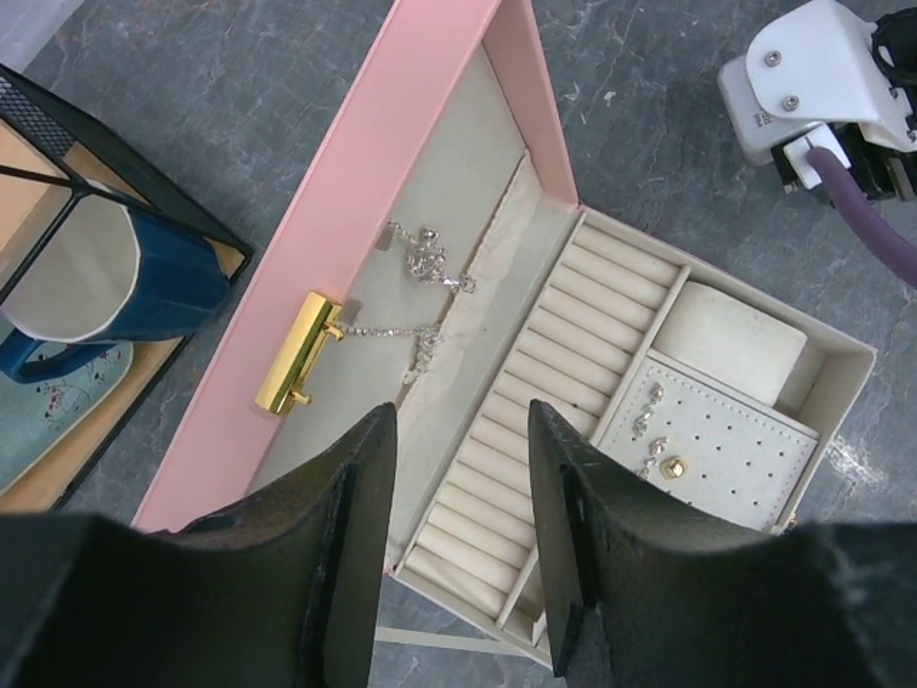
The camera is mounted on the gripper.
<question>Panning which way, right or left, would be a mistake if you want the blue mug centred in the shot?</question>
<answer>right</answer>
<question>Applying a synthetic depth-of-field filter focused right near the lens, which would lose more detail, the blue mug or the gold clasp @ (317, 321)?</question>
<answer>the blue mug</answer>
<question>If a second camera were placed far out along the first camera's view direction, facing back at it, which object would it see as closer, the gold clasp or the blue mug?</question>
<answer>the blue mug</answer>
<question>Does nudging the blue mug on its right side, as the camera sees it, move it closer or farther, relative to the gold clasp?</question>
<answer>farther</answer>
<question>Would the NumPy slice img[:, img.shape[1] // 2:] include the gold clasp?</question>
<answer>no</answer>
